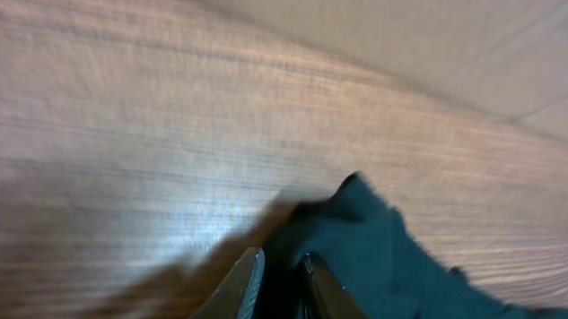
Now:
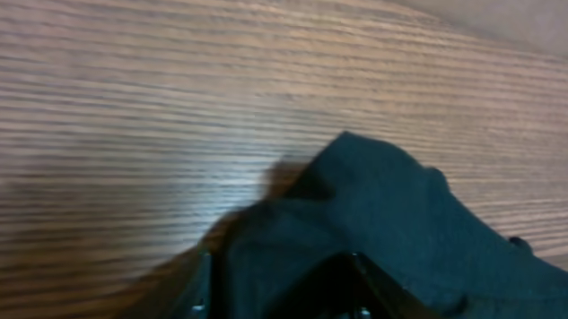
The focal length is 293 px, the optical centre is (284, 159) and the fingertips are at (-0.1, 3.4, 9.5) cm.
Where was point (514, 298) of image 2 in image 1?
[450, 315]
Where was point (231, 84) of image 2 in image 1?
[241, 130]
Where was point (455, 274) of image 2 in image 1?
[411, 295]
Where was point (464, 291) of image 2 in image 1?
[418, 309]
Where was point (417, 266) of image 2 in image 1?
[377, 284]
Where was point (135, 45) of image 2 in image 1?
[168, 97]
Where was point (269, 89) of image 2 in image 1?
[269, 135]
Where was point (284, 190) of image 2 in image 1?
[283, 220]
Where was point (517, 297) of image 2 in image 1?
[452, 315]
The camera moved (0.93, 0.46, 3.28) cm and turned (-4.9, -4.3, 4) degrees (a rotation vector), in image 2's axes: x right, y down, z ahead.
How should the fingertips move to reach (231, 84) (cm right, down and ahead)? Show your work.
Same point in image 1: (241, 130)
Lens distortion: small
Without the rotation = (241, 130) rotated by (4.9, 4.3, -4) degrees = (260, 107)
Parallax in x = 260 - 231 = 29 px
Pixels from centre = 260 - 284 = -24 px
Depth = (focal length * move right - pixels from centre * move ahead) / parallax = (293 * 0.93 - (-24) * 3.28) / 29 = (272.49 - (-78.72)) / 29 = 351.21 / 29 = 12.1 cm
Right of the camera = (x - centre x) * depth / focal length = (231 - 284) * 12.1 / 293 = -2.2 cm
Down from the camera = (y - centre y) * depth / focal length = (84 - 159) * 12.1 / 293 = -3.1 cm
From the fingertips = (right, down, depth) - fingertips = (-2.2, -3.1, 12.1) - (-0.1, 3.4, 9.5) = (-2.1, -6.5, 2.6) cm
Is that point where the fingertips would close? no
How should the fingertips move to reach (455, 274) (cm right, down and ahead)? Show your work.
Same point in image 1: (411, 295)
Lens distortion: small
Without the rotation = (411, 295) rotated by (4.9, 4.3, -4) degrees = (442, 260)
Parallax in y = 260 - 274 = -14 px
Pixels from centre = 260 - 159 = 101 px
Depth = (focal length * move down - pixels from centre * move ahead) / parallax = (293 * 0.46 - 101 * 3.28) / (-14) = (134.78 - 331.28) / (-14) = -196.5 / (-14) = 14.0 cm
Right of the camera: about 8.3 cm
Down from the camera: about 5.6 cm
From the fingertips = (right, down, depth) - fingertips = (8.3, 5.6, 14.0) - (-0.1, 3.4, 9.5) = (8.4, 2.2, 4.5) cm
Is that point where the fingertips would close? no
